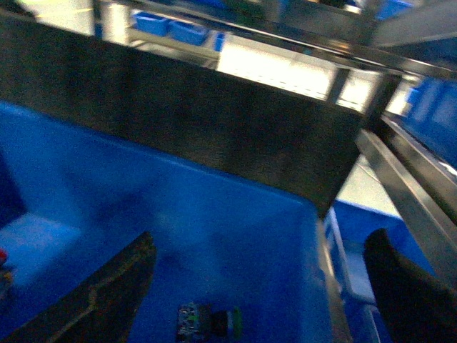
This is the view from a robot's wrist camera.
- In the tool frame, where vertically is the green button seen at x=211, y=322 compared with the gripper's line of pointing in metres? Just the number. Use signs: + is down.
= 0.238
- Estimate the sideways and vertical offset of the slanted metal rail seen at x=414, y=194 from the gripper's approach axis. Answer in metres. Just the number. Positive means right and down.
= [0.226, 0.136]
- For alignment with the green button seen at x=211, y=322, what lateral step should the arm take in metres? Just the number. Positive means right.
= -0.036
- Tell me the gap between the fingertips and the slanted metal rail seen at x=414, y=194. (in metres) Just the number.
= 0.357
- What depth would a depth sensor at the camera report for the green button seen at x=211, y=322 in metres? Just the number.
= 0.328
